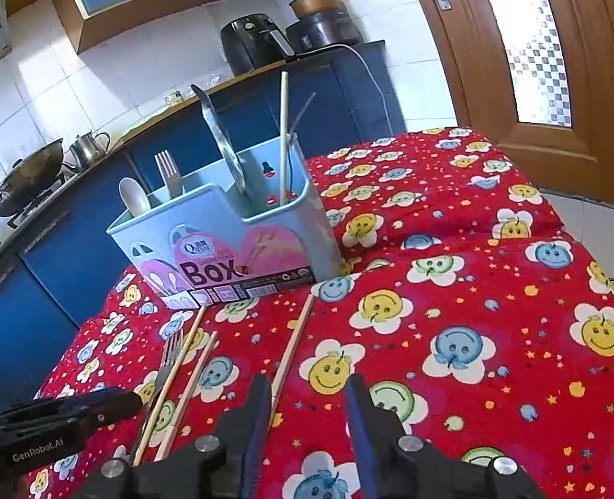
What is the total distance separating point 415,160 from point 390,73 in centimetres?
129.0

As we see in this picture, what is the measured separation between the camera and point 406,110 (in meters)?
1.472

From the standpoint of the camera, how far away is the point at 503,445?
0.326 ft

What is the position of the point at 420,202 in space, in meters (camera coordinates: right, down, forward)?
(0.106, -0.046, 0.287)

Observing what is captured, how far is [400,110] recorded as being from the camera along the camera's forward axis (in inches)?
58.35

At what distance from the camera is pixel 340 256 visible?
292 mm

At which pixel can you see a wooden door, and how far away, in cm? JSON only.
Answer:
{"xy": [477, 70], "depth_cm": 108.5}

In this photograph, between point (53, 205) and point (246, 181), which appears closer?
point (246, 181)

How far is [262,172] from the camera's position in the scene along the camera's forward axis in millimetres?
269

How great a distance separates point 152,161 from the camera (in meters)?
0.769

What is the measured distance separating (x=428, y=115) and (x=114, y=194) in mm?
1384

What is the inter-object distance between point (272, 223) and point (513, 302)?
0.554ft

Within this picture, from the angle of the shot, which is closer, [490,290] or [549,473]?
[549,473]

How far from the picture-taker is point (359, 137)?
51.44 inches

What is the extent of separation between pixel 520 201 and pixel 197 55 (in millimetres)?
1500

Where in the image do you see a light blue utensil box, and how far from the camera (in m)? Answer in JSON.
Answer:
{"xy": [221, 222], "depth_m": 0.230}

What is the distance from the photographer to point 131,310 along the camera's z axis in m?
0.376

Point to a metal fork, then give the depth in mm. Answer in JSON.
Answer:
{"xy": [166, 358], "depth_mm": 245}

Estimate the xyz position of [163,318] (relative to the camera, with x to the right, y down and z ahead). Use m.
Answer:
(-0.148, 0.067, 0.301)
